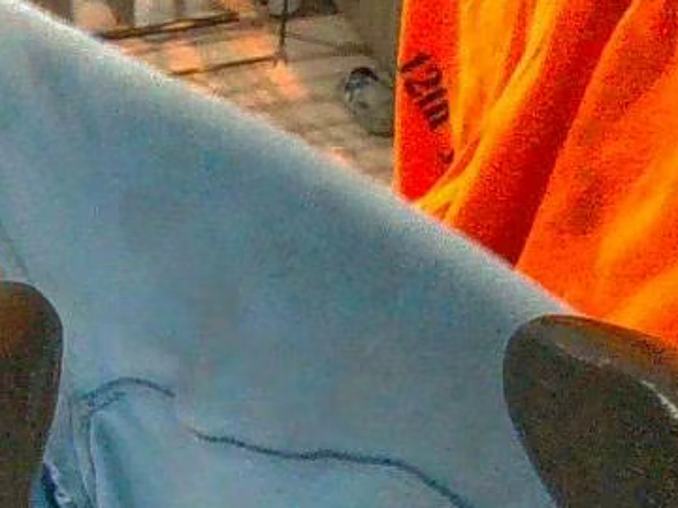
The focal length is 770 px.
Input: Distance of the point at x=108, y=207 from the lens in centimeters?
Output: 12.8 cm
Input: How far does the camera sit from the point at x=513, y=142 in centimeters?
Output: 28.2 cm
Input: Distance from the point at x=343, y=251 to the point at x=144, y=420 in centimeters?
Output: 7.0 cm
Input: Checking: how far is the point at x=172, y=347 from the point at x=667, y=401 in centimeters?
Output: 9.1 cm
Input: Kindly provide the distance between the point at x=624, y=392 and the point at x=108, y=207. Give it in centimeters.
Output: 8.5 cm
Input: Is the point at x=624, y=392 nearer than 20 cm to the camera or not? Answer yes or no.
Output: yes
